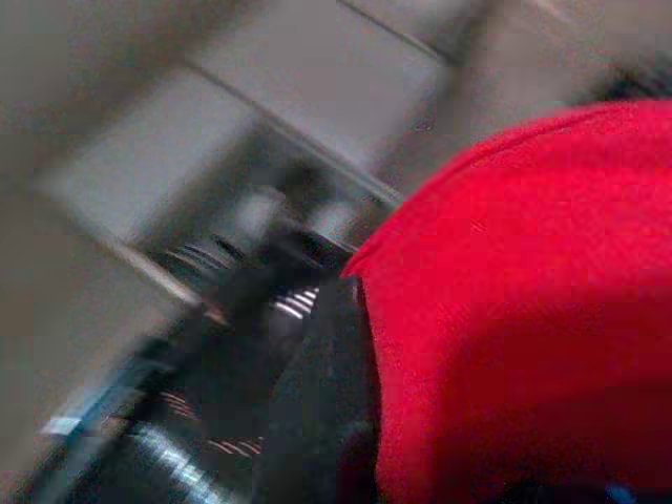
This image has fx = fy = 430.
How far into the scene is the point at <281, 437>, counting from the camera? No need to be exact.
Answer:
6 centimetres.
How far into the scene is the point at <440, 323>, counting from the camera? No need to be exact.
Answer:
6 centimetres.
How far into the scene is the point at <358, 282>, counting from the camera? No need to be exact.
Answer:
8 centimetres.
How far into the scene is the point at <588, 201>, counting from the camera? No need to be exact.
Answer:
6 centimetres.
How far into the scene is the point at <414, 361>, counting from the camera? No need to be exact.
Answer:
6 centimetres.
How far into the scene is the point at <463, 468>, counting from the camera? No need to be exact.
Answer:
6 centimetres.
